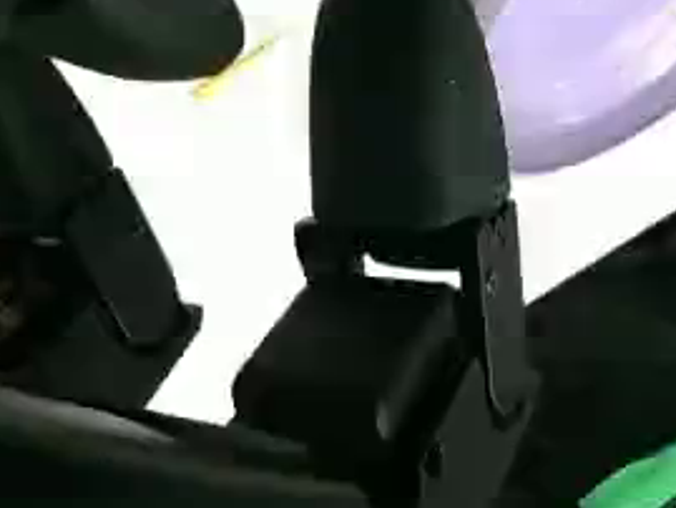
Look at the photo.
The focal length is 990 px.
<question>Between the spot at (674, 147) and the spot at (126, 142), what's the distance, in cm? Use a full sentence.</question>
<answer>The actual distance between the spot at (674, 147) and the spot at (126, 142) is close to 35.9 centimetres.</answer>
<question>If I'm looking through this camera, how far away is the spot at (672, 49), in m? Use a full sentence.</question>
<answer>Relative to the camera, the spot at (672, 49) sits at a depth of 0.429 metres.</answer>
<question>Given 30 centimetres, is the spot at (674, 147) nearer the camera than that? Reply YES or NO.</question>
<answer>NO</answer>
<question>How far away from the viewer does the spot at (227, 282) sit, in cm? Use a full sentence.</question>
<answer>The spot at (227, 282) lies at roughly 40.3 centimetres from the camera.</answer>
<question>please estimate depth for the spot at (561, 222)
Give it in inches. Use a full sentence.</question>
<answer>Looking through the camera, the spot at (561, 222) is about 21.7 inches away.</answer>
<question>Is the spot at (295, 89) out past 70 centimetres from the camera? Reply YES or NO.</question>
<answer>NO</answer>
